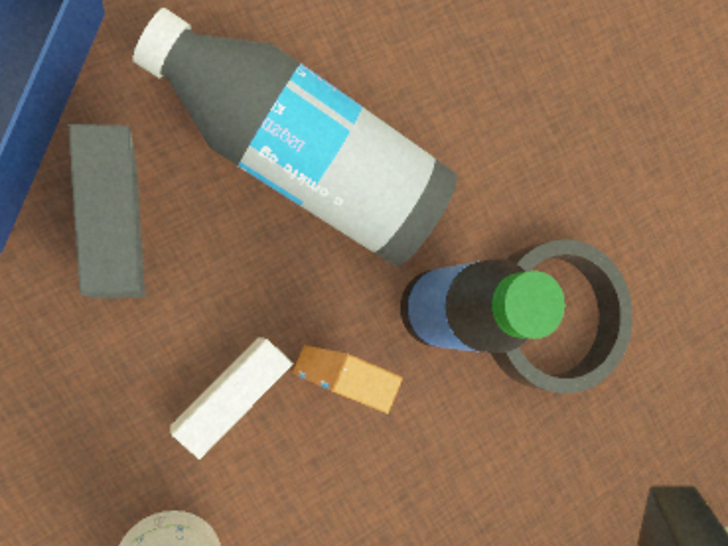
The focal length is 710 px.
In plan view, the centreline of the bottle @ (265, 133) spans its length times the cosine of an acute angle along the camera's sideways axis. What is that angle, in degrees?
~30°

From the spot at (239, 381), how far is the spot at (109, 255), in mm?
~96 millimeters

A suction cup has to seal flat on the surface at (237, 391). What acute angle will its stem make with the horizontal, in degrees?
~89°

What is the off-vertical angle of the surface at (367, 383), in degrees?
~90°

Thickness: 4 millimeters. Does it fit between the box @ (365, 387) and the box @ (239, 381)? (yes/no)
yes

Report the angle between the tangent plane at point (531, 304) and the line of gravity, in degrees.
~90°

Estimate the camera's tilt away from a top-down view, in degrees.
~16°

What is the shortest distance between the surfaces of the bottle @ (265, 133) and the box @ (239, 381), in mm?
~69 millimeters

